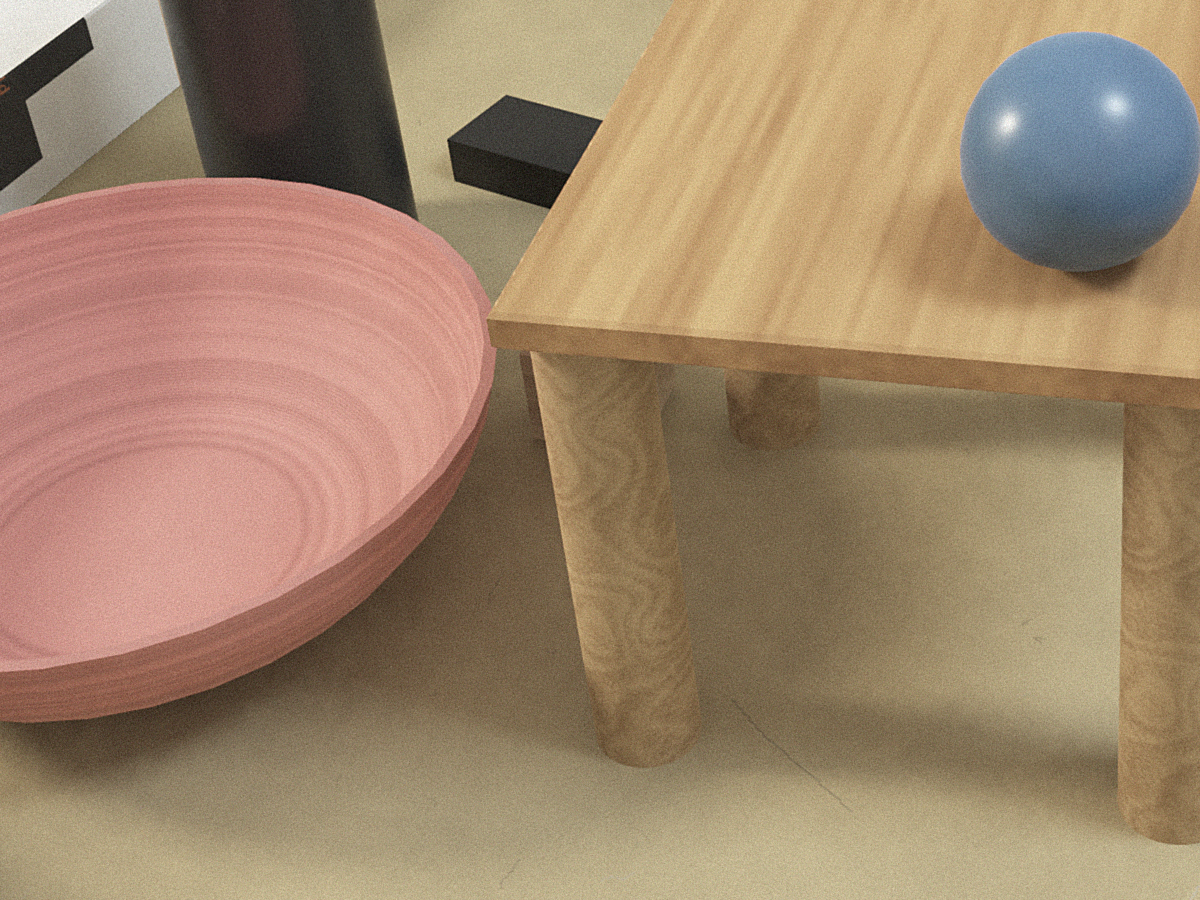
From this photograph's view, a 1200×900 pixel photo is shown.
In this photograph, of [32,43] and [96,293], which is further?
[32,43]

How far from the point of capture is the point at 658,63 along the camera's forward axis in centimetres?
48.2

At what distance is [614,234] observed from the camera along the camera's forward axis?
1.421ft

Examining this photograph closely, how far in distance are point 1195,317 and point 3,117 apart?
15.58 inches

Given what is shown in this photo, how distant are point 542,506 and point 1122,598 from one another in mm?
168

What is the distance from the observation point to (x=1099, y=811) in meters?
0.459

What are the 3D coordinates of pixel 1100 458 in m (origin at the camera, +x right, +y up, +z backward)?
(0.114, -0.002, -0.543)

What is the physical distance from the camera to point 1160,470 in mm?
397

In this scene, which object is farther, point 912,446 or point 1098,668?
point 912,446

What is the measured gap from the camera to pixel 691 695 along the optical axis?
0.480 meters

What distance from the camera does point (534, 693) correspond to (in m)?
0.504

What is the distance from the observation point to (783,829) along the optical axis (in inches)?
18.32

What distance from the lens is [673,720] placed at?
477 mm

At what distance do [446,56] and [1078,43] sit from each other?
0.374m

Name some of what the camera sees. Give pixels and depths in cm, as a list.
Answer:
- ball (1080, 151): 37.9 cm

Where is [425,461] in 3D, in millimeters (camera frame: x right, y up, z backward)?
(-40, -3, -543)

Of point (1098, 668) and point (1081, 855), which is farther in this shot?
point (1098, 668)

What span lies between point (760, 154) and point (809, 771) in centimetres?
12.4
